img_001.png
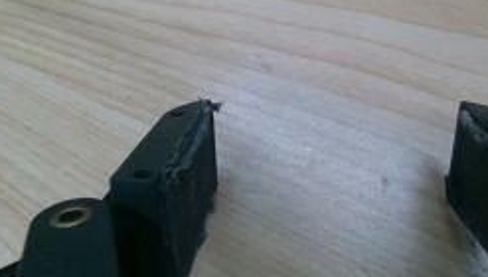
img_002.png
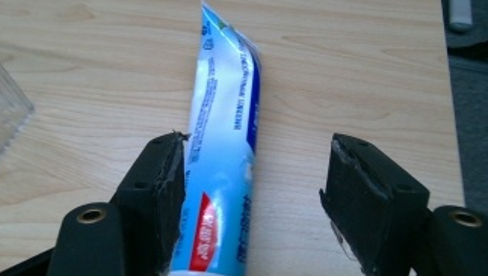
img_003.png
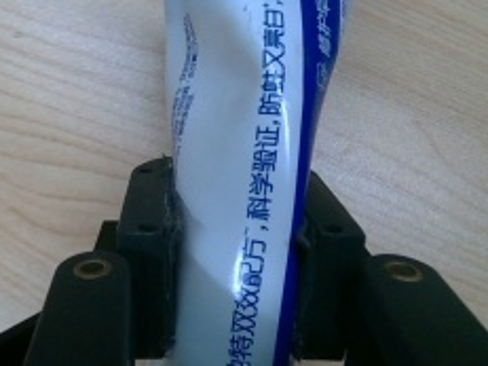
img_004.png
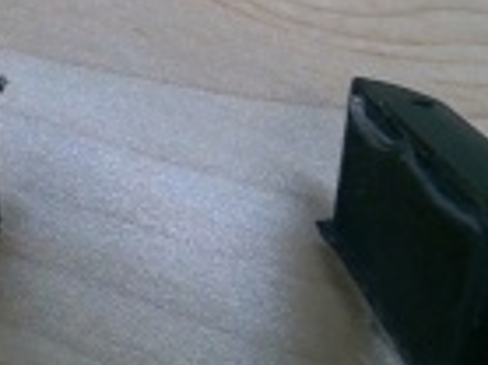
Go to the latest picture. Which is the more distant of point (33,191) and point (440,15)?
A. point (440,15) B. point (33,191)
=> A
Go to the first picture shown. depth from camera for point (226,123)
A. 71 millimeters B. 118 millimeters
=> B
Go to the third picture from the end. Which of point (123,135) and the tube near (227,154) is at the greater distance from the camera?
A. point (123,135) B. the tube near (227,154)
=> A
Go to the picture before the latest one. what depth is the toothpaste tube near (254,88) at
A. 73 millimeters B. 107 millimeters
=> A
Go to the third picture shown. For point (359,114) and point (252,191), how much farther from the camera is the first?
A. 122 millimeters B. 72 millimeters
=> B
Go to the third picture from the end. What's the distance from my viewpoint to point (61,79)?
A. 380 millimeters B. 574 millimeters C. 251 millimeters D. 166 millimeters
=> C
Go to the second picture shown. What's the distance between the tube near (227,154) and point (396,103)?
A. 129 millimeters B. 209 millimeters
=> A
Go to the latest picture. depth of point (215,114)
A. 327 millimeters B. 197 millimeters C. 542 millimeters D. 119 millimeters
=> D
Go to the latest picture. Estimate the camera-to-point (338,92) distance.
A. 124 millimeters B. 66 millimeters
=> A
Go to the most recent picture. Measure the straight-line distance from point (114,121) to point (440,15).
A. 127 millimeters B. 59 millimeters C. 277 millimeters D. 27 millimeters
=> B
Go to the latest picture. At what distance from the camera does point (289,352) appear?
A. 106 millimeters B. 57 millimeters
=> A
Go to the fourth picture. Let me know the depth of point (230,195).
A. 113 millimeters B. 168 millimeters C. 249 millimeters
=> A
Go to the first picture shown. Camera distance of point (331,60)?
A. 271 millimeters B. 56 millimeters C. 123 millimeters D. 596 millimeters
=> C
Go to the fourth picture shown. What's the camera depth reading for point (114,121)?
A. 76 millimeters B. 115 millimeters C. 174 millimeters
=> B
